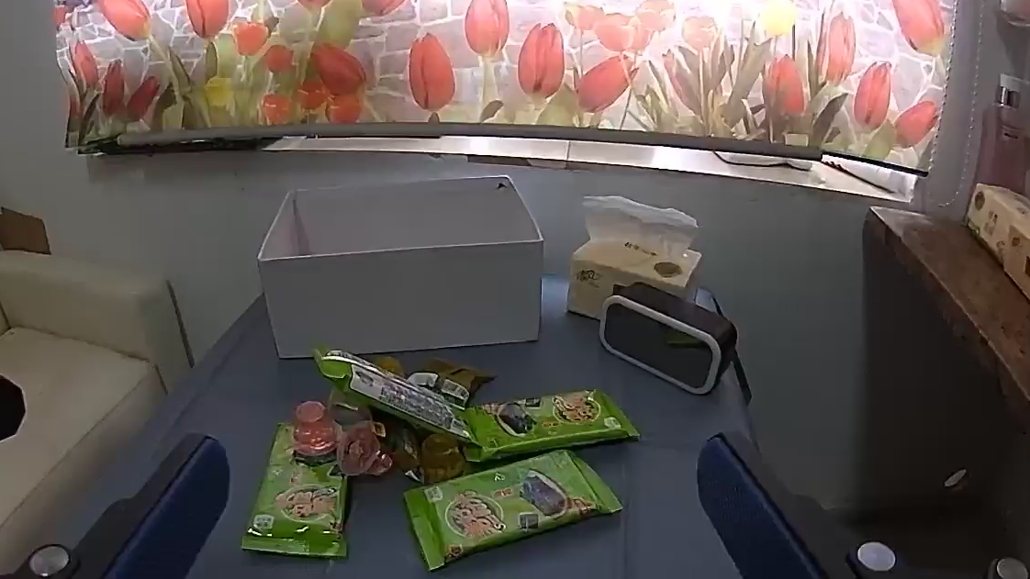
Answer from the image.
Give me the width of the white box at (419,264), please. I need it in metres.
Measured across, the white box at (419,264) comes to 0.283 meters.
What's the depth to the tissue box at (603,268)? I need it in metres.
The tissue box at (603,268) has a depth from the camera of 0.608 meters.
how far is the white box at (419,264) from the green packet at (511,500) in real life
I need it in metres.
The estimated distance from the white box at (419,264) to the green packet at (511,500) is 0.246 meters.
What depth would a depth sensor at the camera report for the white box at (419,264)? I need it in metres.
The camera's distance to the white box at (419,264) comes out to 0.551 meters.
